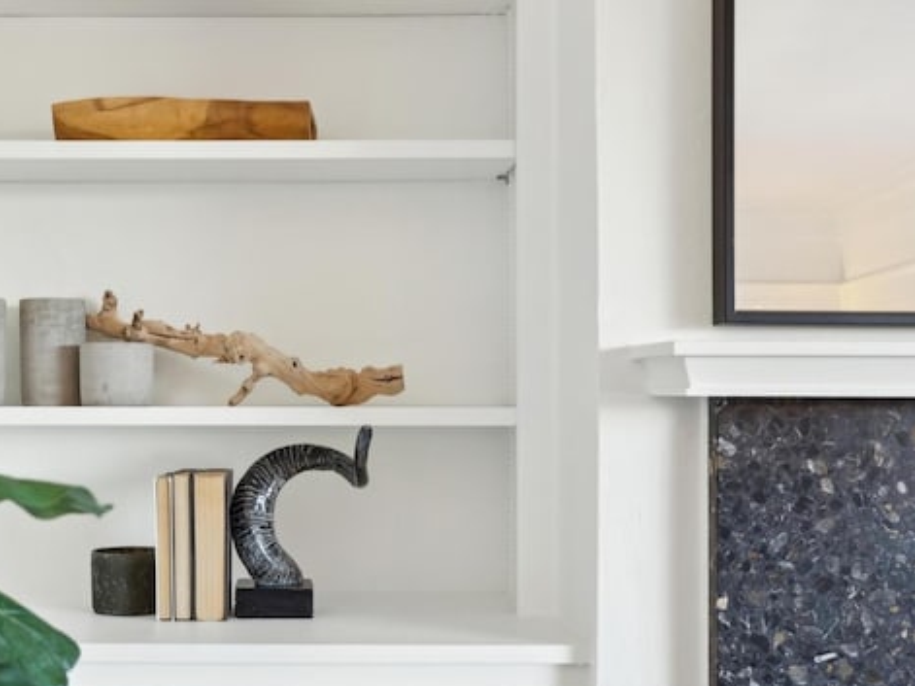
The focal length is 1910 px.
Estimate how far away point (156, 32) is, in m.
2.94
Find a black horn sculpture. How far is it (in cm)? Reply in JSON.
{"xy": [261, 531], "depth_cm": 273.2}
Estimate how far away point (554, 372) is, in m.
2.77
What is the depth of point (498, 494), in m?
2.94
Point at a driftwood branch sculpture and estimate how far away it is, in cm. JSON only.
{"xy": [247, 352], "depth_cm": 278.1}
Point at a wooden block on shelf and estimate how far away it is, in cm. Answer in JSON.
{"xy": [181, 119], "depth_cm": 279.1}
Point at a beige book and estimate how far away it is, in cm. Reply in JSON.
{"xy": [212, 541], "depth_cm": 272.1}
